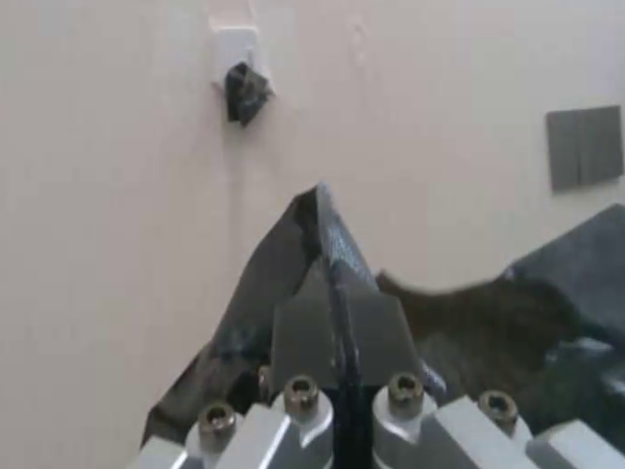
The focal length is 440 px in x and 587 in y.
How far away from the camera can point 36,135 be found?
36.3 cm

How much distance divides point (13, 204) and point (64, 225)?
4.2 centimetres

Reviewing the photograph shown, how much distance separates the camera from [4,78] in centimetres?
35.8

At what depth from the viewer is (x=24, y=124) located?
361 millimetres

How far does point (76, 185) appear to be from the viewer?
0.368m

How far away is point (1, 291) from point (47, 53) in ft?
0.516

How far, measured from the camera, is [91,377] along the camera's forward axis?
377 mm

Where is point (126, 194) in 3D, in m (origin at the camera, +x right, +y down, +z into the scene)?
(-0.167, -0.027, 0.386)

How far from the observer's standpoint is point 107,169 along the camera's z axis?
37.9 cm

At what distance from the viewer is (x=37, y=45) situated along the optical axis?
36.7 cm

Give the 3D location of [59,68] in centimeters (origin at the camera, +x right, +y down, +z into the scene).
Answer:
(-22.0, -10.8, 37.1)

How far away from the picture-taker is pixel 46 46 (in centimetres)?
37.0

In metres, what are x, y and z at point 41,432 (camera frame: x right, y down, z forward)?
(-0.230, 0.126, 0.357)

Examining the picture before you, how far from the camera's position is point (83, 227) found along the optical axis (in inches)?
14.65

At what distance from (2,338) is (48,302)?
0.040 metres
